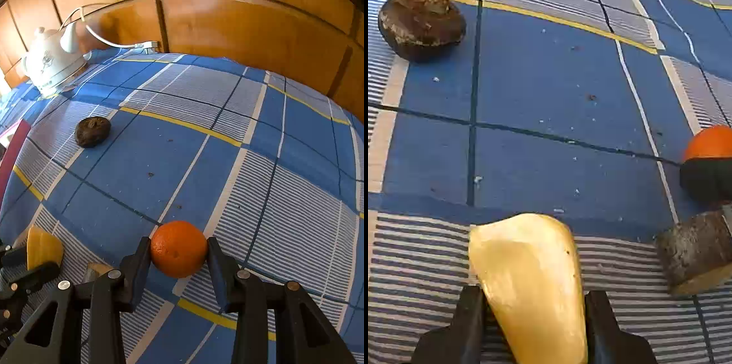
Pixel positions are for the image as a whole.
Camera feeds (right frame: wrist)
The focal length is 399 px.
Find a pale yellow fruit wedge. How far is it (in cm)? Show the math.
Pixel: (530, 295)
Endpoints: (491, 310), (582, 286)
Apparent size = sqrt((582 - 491)^2 + (310 - 286)^2) = 94 px
Physical size: about 2.6 cm
Distance from the camera = focal length * physical size / apparent size = 399 * 2.6 / 94 = 11.0 cm
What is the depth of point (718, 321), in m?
0.148
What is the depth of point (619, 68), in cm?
23.6
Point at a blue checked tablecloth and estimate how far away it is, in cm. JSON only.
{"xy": [545, 82], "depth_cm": 20.2}
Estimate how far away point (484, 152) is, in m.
0.162
